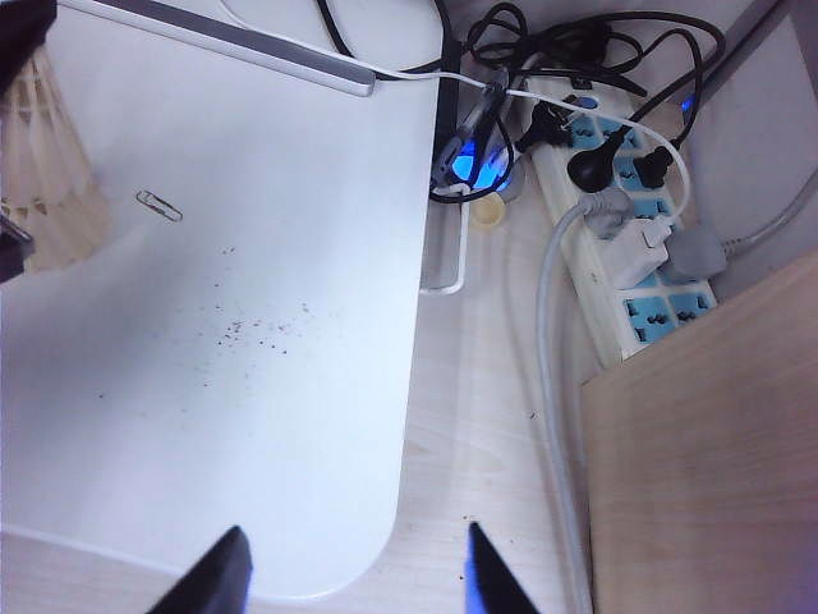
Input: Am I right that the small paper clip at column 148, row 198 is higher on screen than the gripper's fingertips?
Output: Yes.
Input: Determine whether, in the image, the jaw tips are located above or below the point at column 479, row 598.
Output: Above.
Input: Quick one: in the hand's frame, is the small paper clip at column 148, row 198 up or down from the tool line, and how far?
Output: Down: 3.8 centimetres.
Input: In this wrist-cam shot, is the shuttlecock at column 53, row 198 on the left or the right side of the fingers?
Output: Left.
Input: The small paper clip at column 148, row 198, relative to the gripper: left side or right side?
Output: Left.
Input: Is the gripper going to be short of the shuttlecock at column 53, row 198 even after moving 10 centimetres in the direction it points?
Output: Yes.
